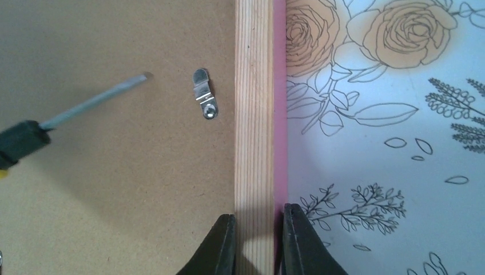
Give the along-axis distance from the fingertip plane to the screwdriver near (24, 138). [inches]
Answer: 0.6in
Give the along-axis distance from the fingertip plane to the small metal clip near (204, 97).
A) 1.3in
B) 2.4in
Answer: A
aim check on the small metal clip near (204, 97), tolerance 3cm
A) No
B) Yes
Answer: A
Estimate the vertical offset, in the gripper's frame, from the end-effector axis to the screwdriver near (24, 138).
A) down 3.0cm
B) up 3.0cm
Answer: B
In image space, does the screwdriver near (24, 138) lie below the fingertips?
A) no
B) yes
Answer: A
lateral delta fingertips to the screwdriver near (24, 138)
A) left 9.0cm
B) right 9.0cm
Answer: A
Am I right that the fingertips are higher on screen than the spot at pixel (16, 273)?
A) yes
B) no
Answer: A
